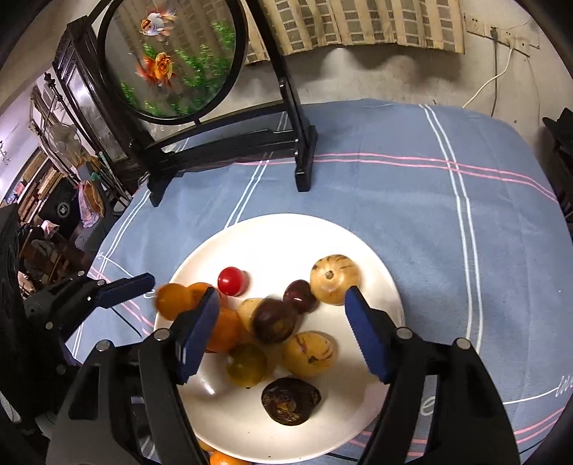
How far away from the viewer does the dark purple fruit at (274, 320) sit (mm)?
169 millimetres
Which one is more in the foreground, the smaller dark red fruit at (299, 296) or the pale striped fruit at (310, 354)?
the pale striped fruit
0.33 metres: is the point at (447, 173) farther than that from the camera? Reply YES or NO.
NO
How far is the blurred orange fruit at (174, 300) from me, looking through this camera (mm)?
173 millimetres
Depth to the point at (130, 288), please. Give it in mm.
142 millimetres
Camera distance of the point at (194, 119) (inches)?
12.5 inches
